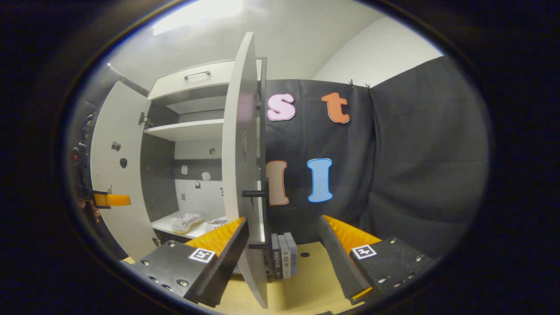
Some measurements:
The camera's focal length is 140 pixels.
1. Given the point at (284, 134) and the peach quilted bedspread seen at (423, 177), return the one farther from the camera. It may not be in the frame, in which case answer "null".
null
2. What distance separates the black cloth wall seen at (393, 166) from the point at (346, 71)? It may not be in the frame, in which case answer "null".
118.2 cm
